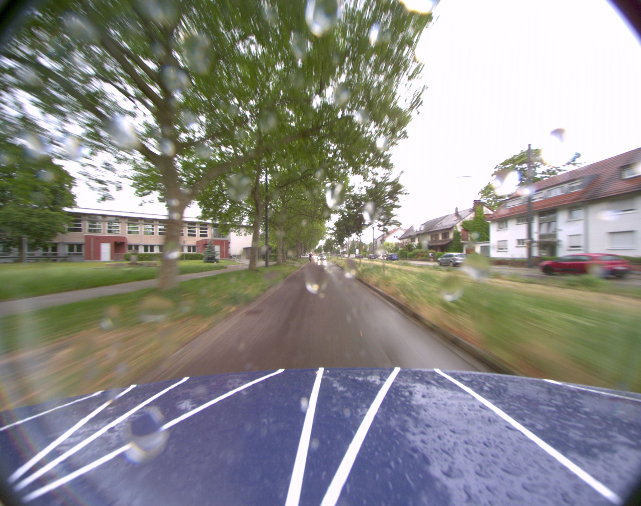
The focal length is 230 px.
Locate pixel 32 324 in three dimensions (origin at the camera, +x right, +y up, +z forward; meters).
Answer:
(-6.24, -1.49, 4.85)

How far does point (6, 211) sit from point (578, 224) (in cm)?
6047

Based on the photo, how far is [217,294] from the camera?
8.37 meters

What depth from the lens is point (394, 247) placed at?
197 feet

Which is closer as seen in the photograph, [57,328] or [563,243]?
[57,328]

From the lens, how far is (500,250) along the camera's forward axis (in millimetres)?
31260

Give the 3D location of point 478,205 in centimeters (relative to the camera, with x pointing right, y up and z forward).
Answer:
(2846, 915, 4094)

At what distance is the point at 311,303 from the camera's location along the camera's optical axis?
7.87 meters

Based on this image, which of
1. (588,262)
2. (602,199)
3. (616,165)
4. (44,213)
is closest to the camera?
(588,262)

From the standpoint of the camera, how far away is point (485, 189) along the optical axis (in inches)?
2067

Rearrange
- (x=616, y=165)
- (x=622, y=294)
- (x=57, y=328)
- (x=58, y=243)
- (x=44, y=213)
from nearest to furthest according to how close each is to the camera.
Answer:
(x=57, y=328) < (x=622, y=294) < (x=616, y=165) < (x=44, y=213) < (x=58, y=243)

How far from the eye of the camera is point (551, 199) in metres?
24.8

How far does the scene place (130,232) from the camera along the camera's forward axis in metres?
47.8

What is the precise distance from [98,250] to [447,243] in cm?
5832

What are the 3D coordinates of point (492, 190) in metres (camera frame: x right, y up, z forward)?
(36.51, 13.95, 48.25)

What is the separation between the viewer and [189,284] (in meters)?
10.8

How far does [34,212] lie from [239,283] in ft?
113

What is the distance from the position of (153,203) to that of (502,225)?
3997 centimetres

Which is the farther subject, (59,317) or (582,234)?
(582,234)

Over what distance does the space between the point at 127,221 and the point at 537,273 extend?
5760 centimetres

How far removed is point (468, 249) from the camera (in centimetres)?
4004

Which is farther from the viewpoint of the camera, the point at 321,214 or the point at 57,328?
the point at 321,214

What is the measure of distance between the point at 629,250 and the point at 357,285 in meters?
23.7
